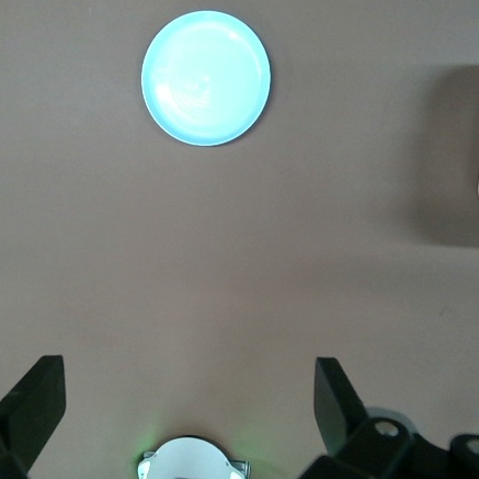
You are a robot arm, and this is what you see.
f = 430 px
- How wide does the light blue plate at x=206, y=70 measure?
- About 185 millimeters, judging by the image.
